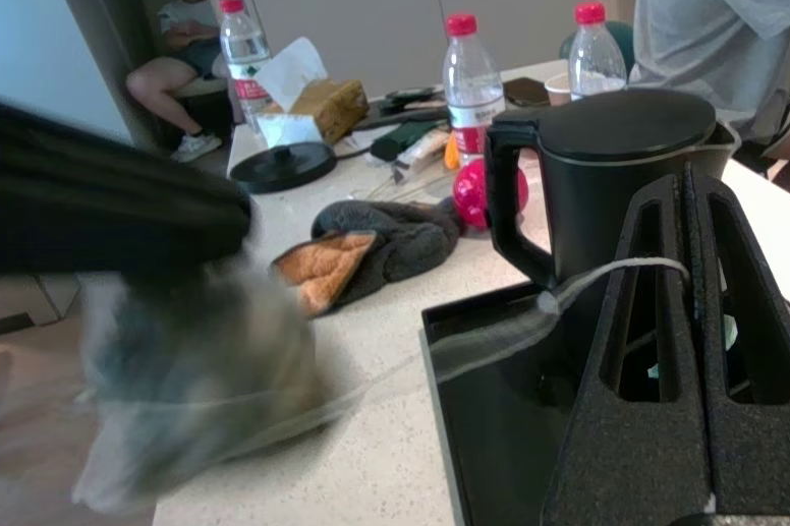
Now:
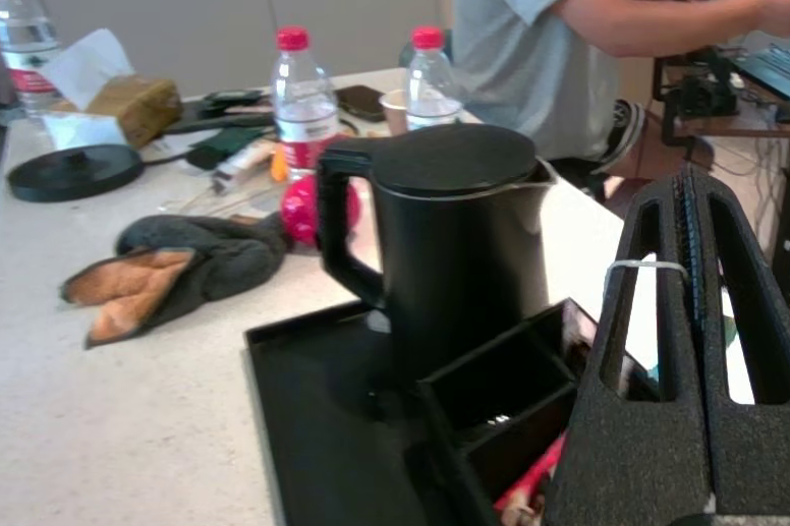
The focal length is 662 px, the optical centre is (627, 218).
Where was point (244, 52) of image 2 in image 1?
[421, 60]
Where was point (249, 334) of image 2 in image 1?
[426, 314]
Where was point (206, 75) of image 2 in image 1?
[389, 84]
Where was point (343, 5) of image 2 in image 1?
[506, 9]
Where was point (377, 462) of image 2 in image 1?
[550, 448]
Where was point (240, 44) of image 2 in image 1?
[417, 53]
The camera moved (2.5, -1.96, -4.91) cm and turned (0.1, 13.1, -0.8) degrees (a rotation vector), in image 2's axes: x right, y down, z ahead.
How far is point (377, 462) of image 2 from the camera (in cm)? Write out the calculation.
In image 1: (550, 448)
Lens distortion: small
Without the rotation = (550, 448) rotated by (-0.1, -13.1, 0.8) degrees = (386, 460)
Parallax in x = 386 - 377 = 9 px, too small to triangulate
Depth by eye ~ 46.2 cm
